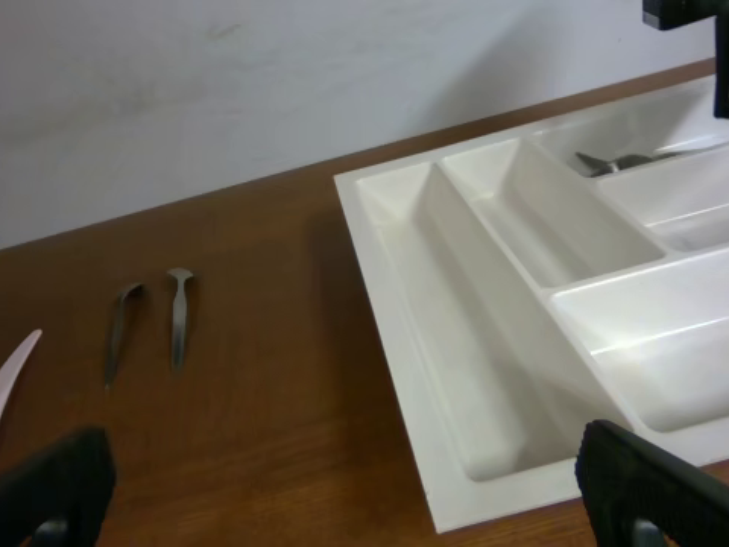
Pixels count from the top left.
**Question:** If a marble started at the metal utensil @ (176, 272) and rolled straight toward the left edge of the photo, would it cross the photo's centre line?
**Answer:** no

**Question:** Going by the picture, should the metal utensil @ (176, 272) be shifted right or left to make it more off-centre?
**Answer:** left

